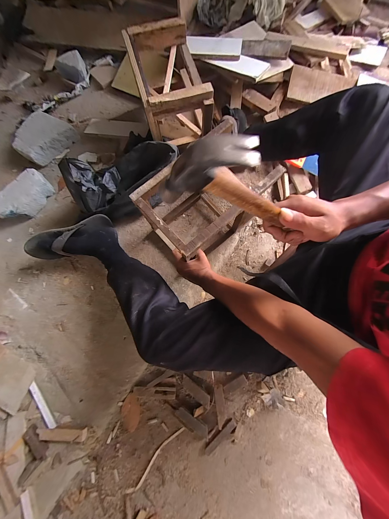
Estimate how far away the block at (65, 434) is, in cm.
55.9
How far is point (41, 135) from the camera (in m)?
0.772
